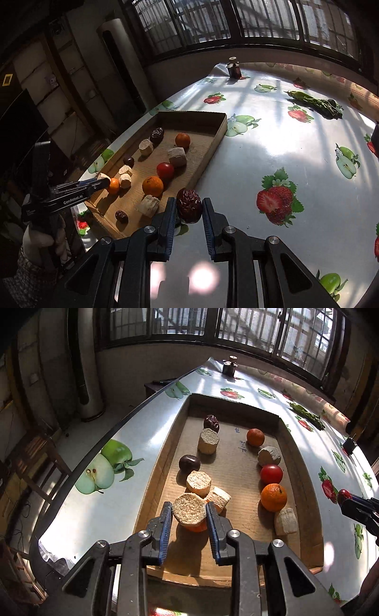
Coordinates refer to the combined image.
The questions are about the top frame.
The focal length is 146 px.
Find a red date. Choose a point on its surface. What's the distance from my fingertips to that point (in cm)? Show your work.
Where the fingertips would meet: at (188, 203), depth: about 12.9 cm
Red date: at (189, 205), depth: about 11.0 cm
Ahead = object depth - fingertip depth = 11.0 - 12.9 = -1.9 cm
Right of the fingertips: about 0.0 cm
Down from the fingertips: about -0.4 cm
Straight-line distance = sqrt(ahead^2 + right^2 + down^2) = sqrt((-1.9)^2 + 0.0^2 + (-0.4)^2) = 1.9 cm
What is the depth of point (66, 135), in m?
1.390
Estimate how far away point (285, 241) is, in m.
0.127
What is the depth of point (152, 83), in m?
1.769
